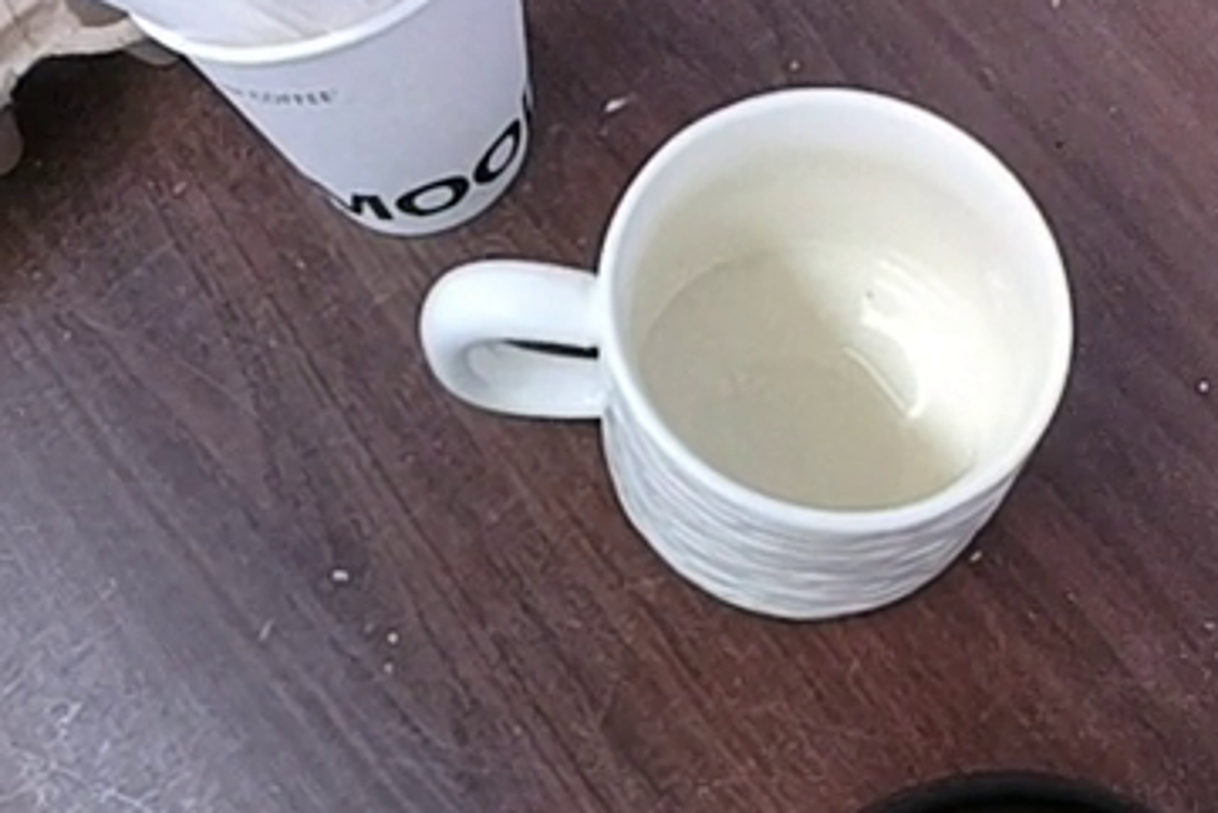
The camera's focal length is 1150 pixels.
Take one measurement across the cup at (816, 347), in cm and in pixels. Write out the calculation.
Real size ≈ 9.1 cm
Edge pixels: (626, 197), (1005, 496)
Apparent size = √((1005 − 626)² + (496 − 197)²) = 483 px
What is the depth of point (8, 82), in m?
0.279
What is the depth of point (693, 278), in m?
0.282
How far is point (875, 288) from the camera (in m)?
0.273
